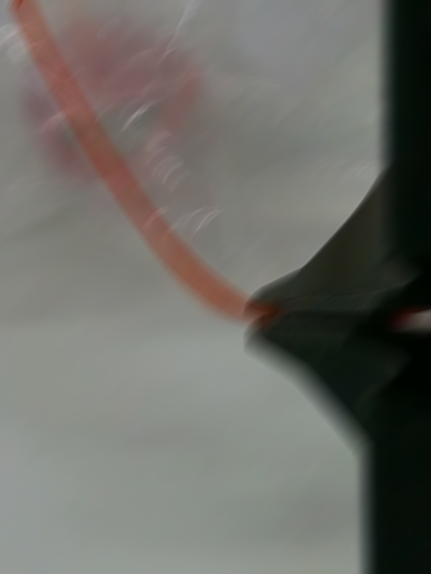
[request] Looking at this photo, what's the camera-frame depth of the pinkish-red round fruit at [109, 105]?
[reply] Its depth is about 32.9 centimeters.
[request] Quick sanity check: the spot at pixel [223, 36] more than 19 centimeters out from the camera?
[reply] yes
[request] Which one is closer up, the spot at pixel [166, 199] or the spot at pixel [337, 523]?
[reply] Going with the spot at pixel [337, 523].
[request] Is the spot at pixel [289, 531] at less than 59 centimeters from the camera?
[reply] yes
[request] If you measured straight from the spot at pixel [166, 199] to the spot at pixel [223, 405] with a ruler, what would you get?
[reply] About 11.0 centimeters.
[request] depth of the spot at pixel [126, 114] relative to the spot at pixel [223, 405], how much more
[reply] About 6.6 centimeters.
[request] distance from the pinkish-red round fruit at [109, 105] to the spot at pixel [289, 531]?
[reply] Straight line: 23.9 centimeters.
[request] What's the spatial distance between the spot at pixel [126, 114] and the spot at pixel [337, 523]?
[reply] Roughly 23.3 centimeters in a straight line.
